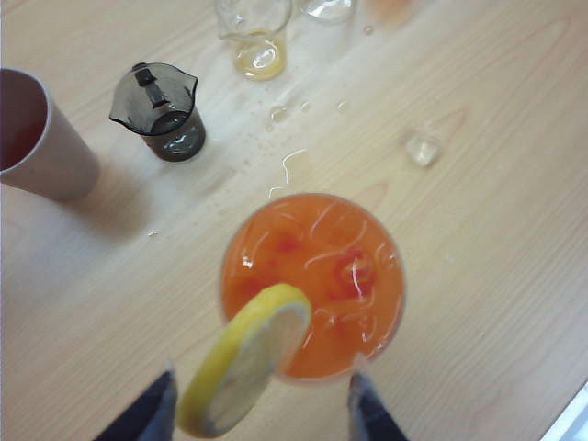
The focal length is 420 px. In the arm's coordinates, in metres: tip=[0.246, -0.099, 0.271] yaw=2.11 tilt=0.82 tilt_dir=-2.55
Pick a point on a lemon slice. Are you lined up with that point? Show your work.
Lemon slice: pixel (260, 340)
Going straight down, the gripper lands at: (278, 379)
Offset right in the image ≈ -0.004 m
Offset up in the image ≈ 0.011 m
Image right, in the arm's axes = (cos(yaw), sin(yaw)) = (cos(2.11), sin(2.11)) = (-0.513, 0.858)
Image up, in the arm's axes = (-sin(yaw), cos(yaw)) = (-0.858, -0.513)
Move = offset right × image right + offset up × image up = -0.004 × (-0.513, 0.858) + 0.011 × (-0.858, -0.513) = (-0.007, -0.009) m
Goal = tip + move = (0.246, -0.099) + (-0.007, -0.009) = (0.239, -0.108) m
Distance to move = √((-0.007)² + (-0.009)²) = 0.011 m
Lined up (within 0.02 m)? 0.011 < 0.02, so yes
